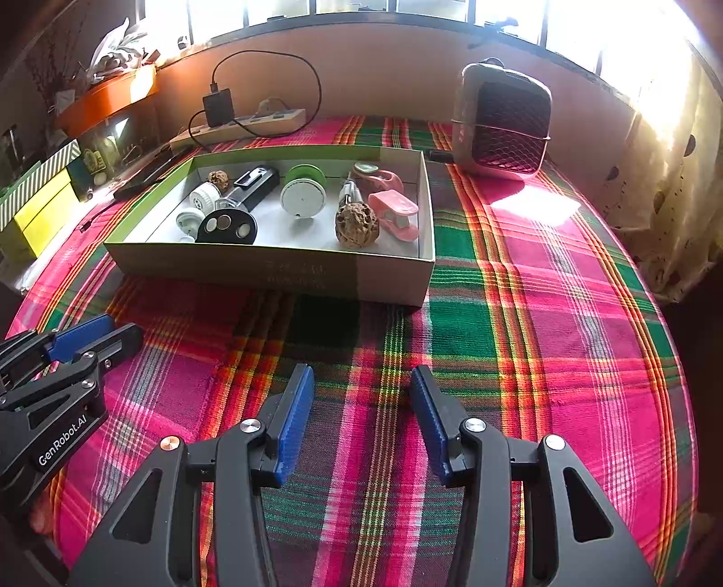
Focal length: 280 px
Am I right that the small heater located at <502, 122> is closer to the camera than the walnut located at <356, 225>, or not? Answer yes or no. no
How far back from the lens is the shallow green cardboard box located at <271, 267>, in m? roughly 0.145 m
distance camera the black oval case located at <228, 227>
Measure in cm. roughly 16.8 cm
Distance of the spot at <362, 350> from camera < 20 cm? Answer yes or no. yes
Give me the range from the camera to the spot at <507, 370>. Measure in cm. roughly 12.9 cm
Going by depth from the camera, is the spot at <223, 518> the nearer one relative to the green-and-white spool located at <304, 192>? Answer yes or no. yes
